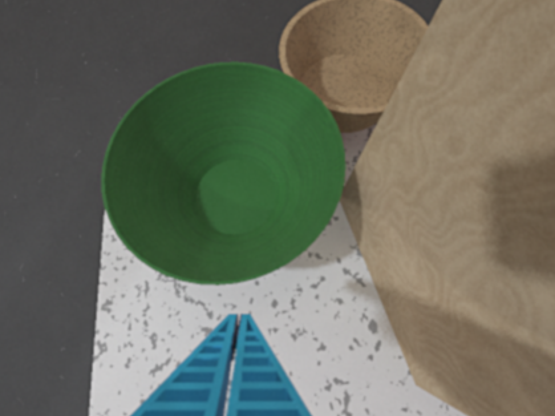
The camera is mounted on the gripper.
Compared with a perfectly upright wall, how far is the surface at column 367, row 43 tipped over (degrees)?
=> 18
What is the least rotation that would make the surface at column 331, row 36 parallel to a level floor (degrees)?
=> 71
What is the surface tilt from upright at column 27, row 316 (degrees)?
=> 90
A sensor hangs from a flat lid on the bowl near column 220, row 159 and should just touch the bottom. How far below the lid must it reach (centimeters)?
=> 6.5
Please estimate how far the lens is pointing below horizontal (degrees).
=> 71
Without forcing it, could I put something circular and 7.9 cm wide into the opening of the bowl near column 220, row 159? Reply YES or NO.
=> YES
